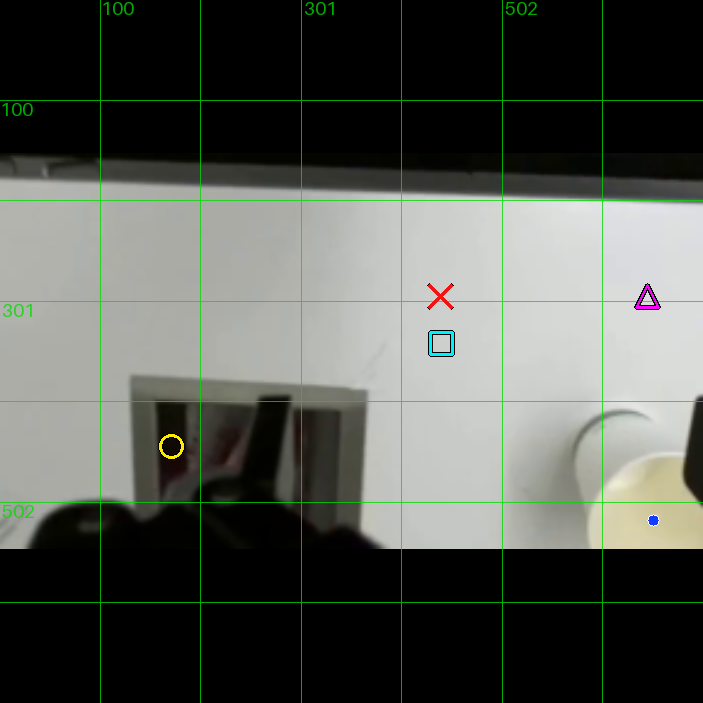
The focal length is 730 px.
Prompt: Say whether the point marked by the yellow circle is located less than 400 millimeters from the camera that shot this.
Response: No.

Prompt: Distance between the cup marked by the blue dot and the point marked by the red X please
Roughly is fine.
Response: Approx. 190 millimeters.

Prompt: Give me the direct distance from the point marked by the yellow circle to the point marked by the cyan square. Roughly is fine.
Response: Approx. 201 millimeters.

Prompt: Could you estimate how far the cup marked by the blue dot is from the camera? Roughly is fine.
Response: Approx. 449 millimeters.

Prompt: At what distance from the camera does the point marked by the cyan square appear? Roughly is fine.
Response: Approx. 480 millimeters.

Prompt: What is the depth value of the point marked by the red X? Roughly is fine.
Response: Approx. 472 millimeters.

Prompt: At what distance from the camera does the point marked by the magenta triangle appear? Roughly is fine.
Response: Approx. 465 millimeters.

